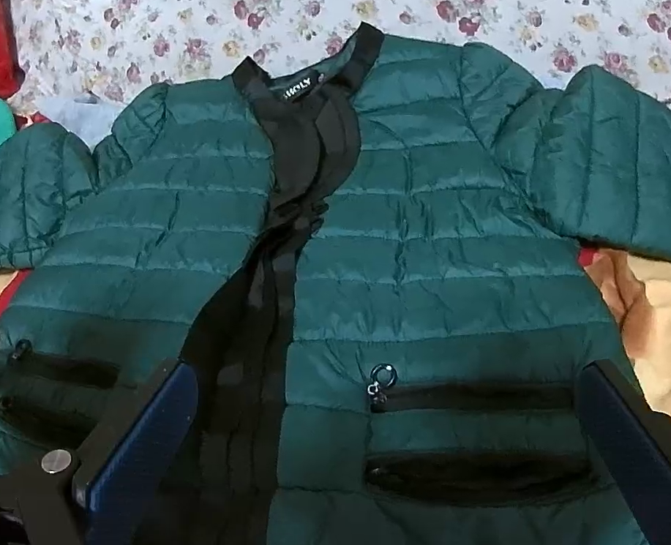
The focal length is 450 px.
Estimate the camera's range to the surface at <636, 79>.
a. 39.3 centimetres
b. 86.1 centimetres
a

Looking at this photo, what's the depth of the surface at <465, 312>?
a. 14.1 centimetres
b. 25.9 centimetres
b

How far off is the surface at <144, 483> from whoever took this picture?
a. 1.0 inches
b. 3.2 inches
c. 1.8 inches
b

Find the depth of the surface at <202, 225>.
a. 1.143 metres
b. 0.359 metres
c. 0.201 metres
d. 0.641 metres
b

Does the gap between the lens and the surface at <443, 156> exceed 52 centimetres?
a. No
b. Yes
a

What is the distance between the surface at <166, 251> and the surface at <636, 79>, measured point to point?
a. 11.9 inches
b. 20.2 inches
b

